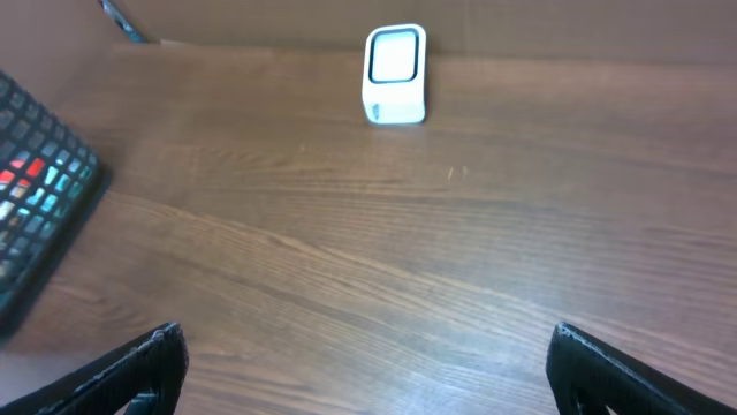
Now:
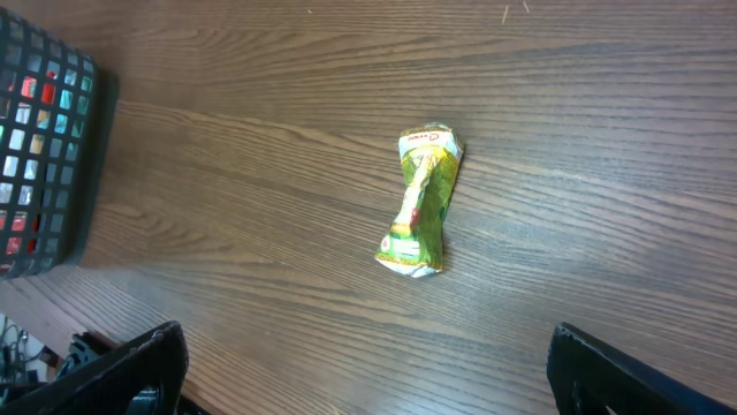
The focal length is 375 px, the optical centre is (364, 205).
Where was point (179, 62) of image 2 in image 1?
[178, 169]
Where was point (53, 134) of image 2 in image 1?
[38, 211]
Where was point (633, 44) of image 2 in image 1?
[536, 205]
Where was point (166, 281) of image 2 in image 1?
hidden
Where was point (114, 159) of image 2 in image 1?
[86, 243]
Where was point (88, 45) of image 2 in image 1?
[93, 142]
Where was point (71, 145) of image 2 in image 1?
[49, 224]
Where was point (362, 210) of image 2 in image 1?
[327, 310]
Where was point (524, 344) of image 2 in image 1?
out of view
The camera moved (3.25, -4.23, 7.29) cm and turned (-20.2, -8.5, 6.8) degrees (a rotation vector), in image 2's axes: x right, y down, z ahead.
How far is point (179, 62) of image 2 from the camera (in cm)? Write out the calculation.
Match in image 1: (178, 169)
Lens distortion: small
With the camera's turn undone = (178, 169) rotated by (20.2, 8.5, -6.8) degrees = (219, 53)
Shift in x = 219 - 179 = 40 px
Pixels from centre = 219 - 364 = -145 px
Depth = (focal length * move right - pixels from centre * move ahead) / shift = (375 * 3.25 - (-145) * 7.29) / 40 = (1218.75 - (-1057.05)) / 40 = 2275.8 / 40 = 56.9 cm
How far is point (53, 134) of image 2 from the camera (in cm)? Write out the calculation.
Match in image 1: (38, 211)
Lens distortion: small
With the camera's turn undone = (38, 211) rotated by (20.2, 8.5, -6.8) degrees = (111, 115)
Shift in x = 111 - 53 = 58 px
Pixels from centre = 111 - 364 = -253 px
Depth = (focal length * move right - pixels from centre * move ahead) / shift = (375 * 3.25 - (-253) * 7.29) / 58 = (1218.75 - (-1844.37)) / 58 = 3063.12 / 58 = 52.8 cm
